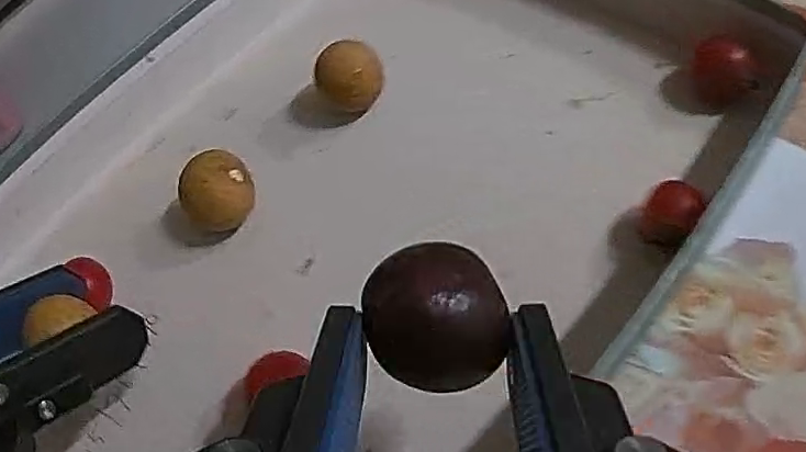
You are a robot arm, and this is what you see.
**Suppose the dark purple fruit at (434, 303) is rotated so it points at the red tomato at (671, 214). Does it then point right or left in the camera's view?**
right

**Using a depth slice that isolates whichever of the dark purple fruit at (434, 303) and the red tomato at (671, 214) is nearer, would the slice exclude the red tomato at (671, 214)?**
yes

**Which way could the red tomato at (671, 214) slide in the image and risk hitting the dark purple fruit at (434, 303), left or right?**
left

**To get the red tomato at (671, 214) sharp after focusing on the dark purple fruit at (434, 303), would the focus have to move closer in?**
no

